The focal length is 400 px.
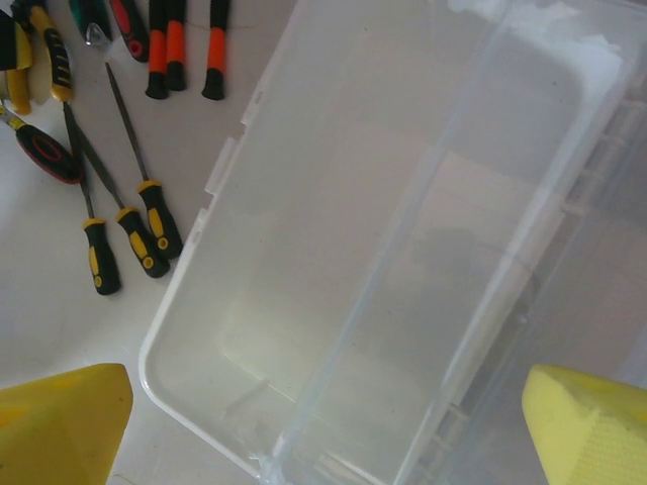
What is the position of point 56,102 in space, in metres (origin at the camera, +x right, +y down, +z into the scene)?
(-0.227, -0.120, 0.336)

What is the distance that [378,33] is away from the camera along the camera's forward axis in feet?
0.840

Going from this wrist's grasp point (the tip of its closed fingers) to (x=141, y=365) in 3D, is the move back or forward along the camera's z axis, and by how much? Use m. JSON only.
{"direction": "forward", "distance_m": 0.126}

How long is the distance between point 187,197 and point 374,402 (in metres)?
0.196

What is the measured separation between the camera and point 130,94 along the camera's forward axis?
0.313 m

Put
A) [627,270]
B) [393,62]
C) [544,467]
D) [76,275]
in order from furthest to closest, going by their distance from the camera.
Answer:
[76,275], [393,62], [627,270], [544,467]

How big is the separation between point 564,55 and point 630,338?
0.162 meters

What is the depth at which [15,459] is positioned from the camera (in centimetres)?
6.2

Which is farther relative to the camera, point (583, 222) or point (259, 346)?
point (259, 346)

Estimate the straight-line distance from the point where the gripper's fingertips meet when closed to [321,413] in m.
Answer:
0.185

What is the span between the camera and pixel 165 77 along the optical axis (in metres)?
0.296

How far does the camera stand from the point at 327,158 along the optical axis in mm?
264

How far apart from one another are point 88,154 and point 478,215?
0.303 m

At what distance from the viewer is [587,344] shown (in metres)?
0.218

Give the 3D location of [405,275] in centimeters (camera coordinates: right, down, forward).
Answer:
(5.2, 2.0, 24.7)

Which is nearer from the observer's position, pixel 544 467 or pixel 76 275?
pixel 544 467

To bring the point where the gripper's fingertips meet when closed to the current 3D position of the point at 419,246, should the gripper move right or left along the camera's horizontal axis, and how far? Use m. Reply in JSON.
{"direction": "right", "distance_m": 0.059}

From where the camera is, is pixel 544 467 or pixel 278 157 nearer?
pixel 544 467

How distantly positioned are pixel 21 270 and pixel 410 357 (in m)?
0.337

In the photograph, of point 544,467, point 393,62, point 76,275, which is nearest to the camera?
point 544,467

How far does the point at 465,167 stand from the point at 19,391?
0.229 meters

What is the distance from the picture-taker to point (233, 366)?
28.3cm

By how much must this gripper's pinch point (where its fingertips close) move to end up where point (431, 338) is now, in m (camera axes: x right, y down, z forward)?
(0.065, 0.025, 0.148)

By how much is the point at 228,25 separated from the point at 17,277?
0.281m

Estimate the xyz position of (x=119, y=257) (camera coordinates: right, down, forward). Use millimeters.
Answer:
(-160, 12, 314)

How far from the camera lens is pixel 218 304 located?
0.288 m

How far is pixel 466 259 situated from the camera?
0.237 meters
